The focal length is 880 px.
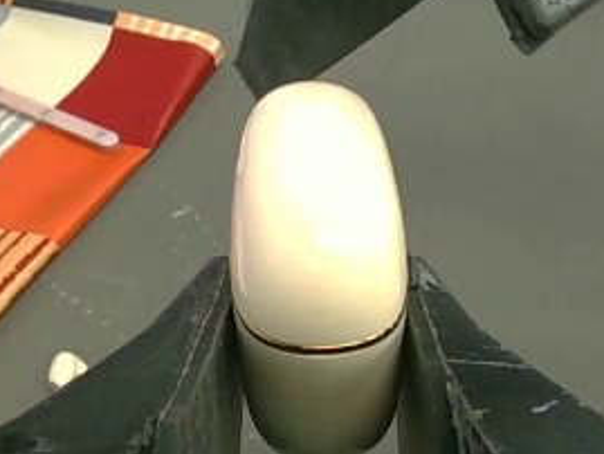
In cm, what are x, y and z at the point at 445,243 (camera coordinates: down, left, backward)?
(0.9, -8.2, -50.3)

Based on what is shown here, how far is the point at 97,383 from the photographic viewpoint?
94 mm

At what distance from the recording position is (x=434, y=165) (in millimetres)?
547

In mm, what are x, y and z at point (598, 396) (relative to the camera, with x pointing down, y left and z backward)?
(83, -145, -433)

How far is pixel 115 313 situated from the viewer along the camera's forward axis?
47.4 cm

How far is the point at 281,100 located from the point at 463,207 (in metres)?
0.410

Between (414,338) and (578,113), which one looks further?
(578,113)

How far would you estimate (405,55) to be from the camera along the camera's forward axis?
2.047 ft

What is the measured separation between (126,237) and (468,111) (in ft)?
0.782

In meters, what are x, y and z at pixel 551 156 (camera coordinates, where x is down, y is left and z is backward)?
(-0.045, -0.157, -0.550)

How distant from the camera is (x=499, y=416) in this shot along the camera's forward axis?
0.085 meters

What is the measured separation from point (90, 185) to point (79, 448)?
472 mm

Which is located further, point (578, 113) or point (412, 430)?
point (578, 113)

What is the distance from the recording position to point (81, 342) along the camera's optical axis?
46.2 centimetres

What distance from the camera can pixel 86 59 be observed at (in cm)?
61.4

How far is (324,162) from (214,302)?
1.00 inches

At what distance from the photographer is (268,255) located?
10.5 centimetres

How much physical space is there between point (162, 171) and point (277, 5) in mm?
361

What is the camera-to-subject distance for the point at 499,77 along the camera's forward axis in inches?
23.83
